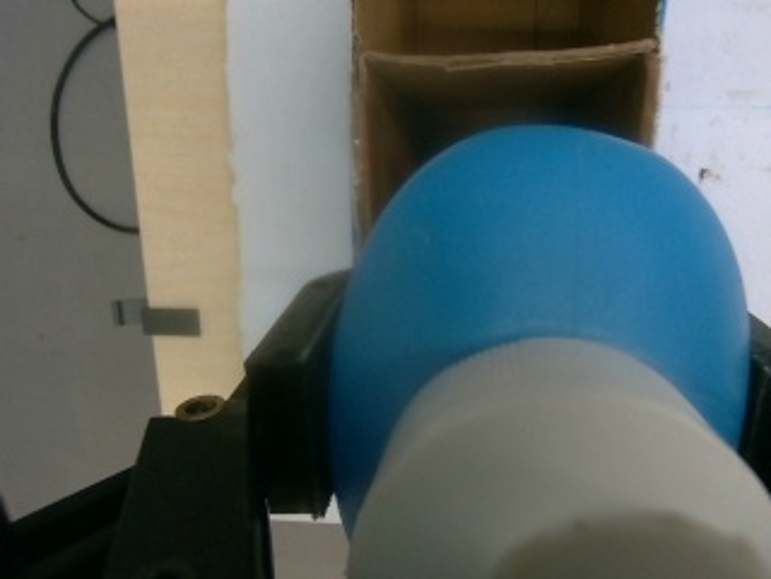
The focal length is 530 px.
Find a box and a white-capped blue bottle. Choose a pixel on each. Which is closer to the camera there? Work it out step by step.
Box: at (473, 66), depth ≈ 17.3 cm
White-capped blue bottle: at (483, 343), depth ≈ 6.8 cm
Depths: 6.8 < 17.3
Answer: white-capped blue bottle
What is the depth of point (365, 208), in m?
0.19
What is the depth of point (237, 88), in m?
0.34
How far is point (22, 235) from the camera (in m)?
1.07
